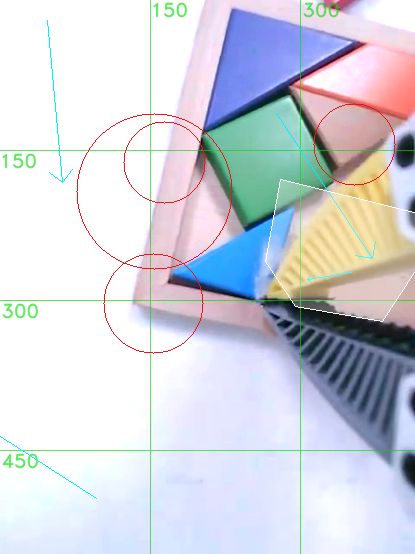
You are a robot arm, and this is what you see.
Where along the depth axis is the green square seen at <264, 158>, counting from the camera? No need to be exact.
134 mm
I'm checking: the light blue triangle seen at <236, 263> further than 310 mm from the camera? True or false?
False
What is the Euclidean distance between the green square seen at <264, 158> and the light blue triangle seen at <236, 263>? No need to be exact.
37 mm
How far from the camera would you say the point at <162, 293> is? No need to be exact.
130 mm
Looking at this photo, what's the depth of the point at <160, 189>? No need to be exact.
133 mm
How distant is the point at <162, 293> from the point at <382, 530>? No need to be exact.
115 mm
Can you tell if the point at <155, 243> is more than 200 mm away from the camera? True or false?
False
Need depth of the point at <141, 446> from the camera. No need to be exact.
133 mm
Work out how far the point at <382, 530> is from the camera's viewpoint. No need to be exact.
139 mm
